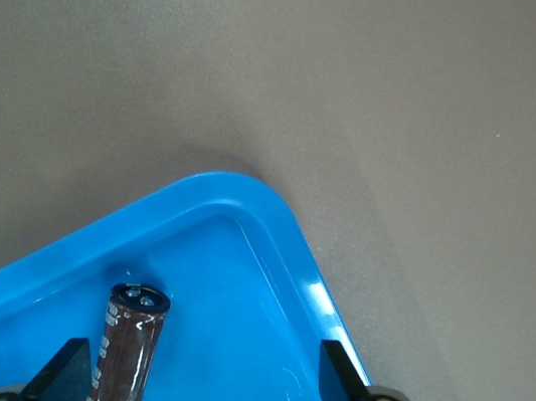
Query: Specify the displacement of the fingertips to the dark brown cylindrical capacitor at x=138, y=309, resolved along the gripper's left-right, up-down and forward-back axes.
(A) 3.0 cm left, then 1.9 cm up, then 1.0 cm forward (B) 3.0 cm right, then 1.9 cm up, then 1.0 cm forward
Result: A
